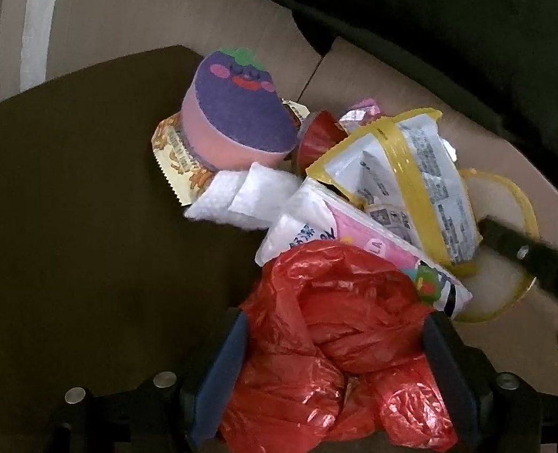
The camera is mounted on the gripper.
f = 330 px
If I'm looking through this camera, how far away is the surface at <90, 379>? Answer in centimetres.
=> 10.5 centimetres
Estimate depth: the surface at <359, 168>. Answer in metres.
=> 0.151 metres
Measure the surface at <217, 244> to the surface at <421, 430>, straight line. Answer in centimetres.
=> 13.4 centimetres
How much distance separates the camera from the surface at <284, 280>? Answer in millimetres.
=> 121 millimetres
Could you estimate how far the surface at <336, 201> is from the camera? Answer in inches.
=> 6.1 inches
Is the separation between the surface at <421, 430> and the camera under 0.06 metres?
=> No
